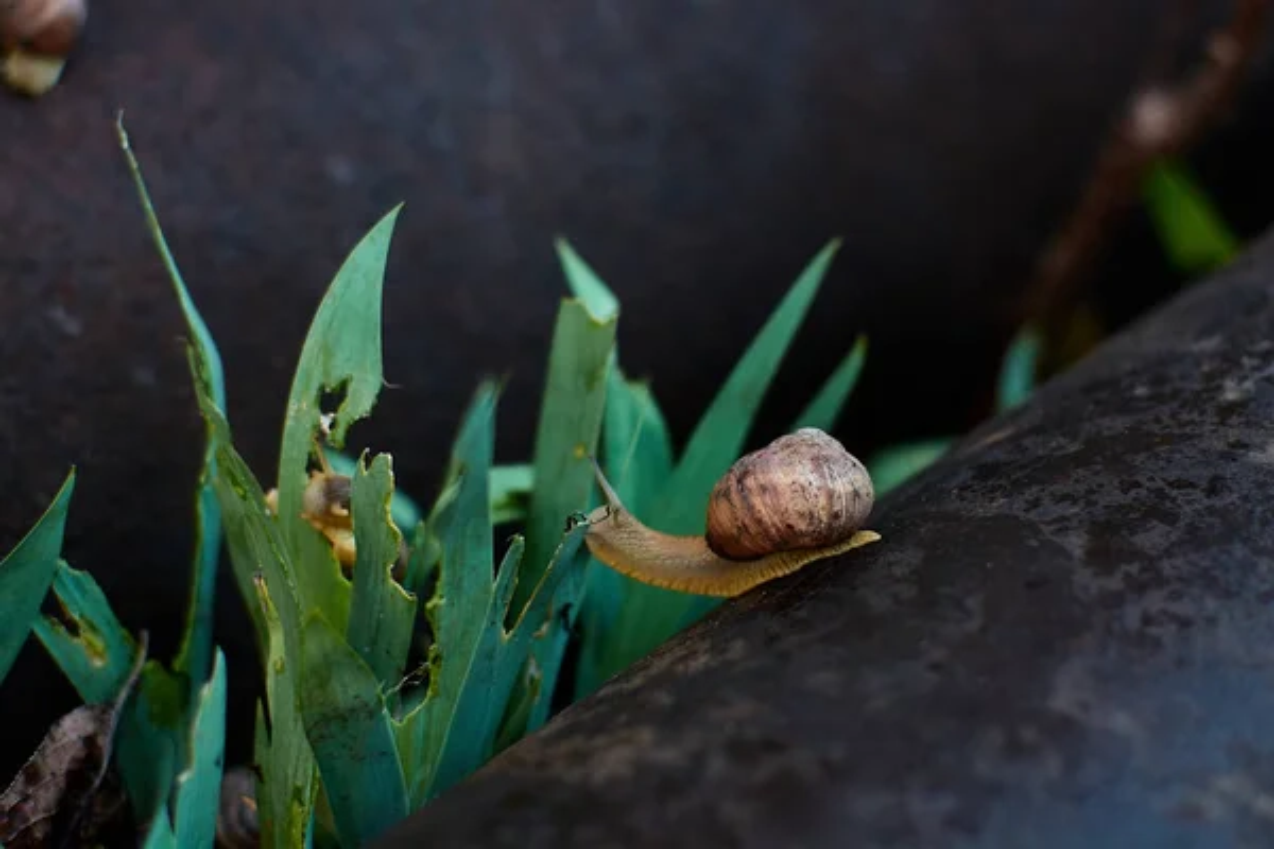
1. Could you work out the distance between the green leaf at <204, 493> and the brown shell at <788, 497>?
Close to 11.4 cm.
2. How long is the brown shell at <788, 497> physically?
I make the brown shell at <788, 497> about 3.1 cm.
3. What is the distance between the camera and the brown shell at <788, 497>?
The camera is 37.1 cm from the brown shell at <788, 497>.
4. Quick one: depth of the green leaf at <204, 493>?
I'd say 39.8 cm.
